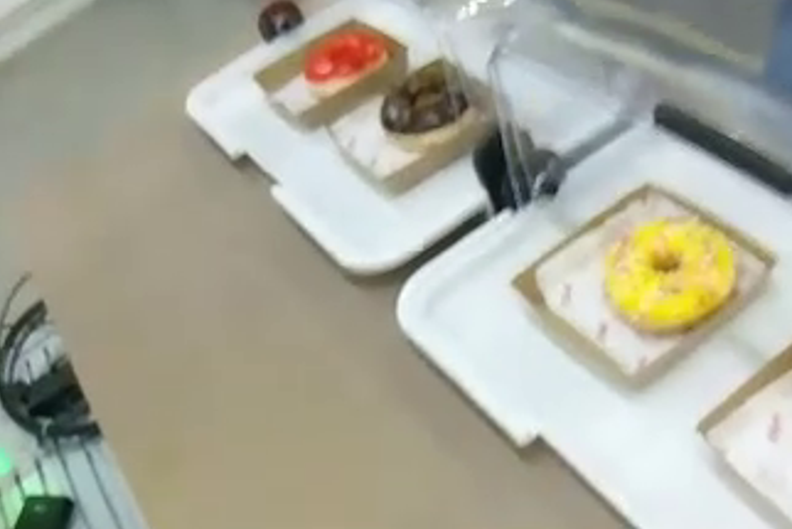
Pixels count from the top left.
The distance between the lens and the yellow donut is 60.2 cm.
The distance between the lens and the box located at (758, 436) is 51.3 cm.
A grasp on the yellow donut requires a jaw opening of about 9.0 cm.
